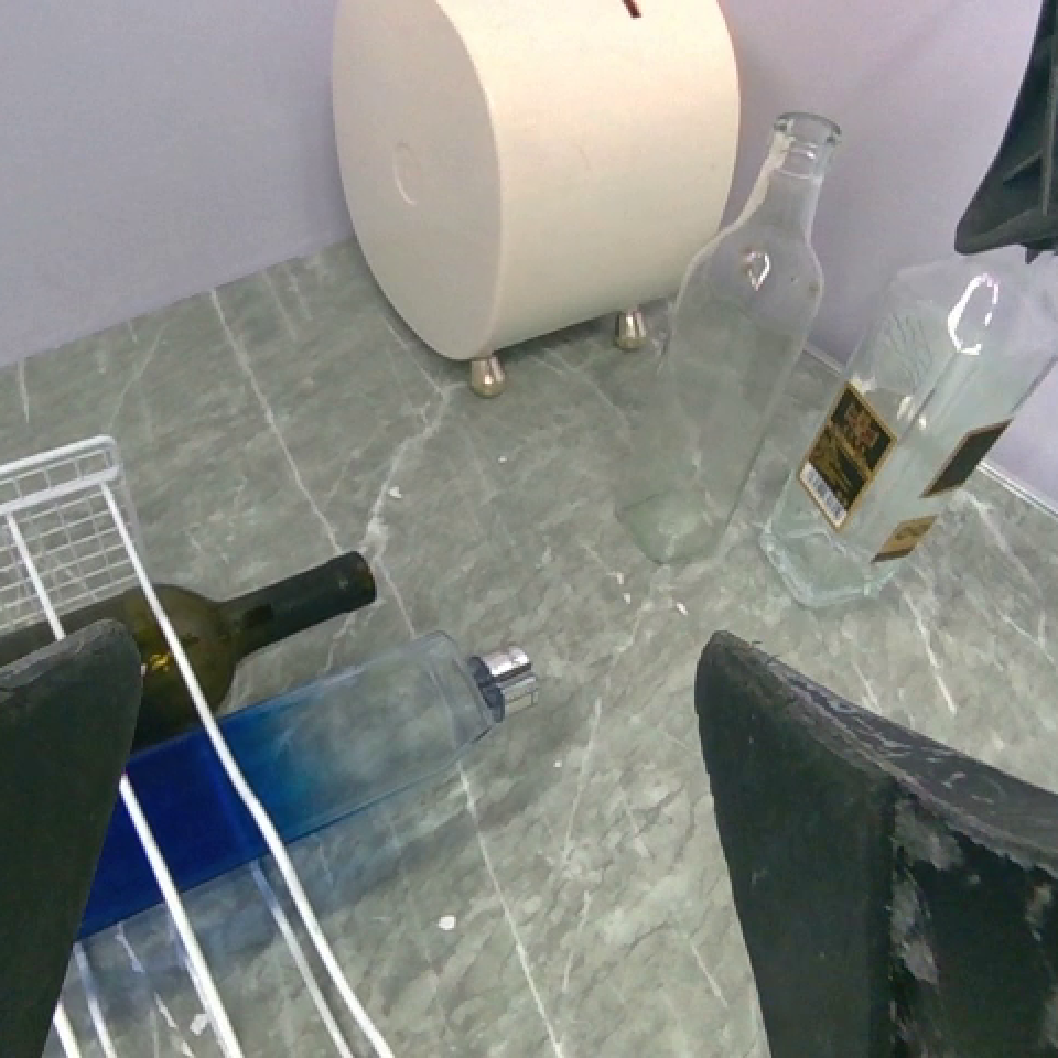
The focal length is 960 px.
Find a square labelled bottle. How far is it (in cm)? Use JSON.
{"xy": [911, 430], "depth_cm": 44.4}
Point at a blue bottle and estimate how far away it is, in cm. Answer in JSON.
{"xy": [316, 739], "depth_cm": 40.1}
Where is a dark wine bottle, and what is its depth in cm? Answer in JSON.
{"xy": [228, 624], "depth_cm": 45.5}
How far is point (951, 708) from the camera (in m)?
0.520
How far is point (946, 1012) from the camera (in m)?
0.074
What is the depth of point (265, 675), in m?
0.506
